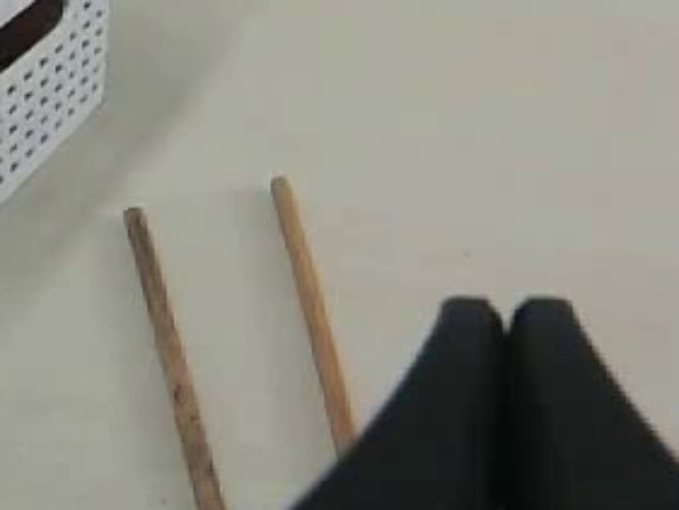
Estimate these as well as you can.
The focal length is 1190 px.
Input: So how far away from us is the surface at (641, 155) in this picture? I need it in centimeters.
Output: 47.0
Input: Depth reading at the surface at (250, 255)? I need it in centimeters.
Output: 40.9
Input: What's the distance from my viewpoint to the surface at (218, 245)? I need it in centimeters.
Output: 41.2
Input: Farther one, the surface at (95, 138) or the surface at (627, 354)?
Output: surface at (95, 138)
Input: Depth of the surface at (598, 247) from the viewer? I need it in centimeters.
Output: 42.6
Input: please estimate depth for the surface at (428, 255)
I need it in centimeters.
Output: 41.6
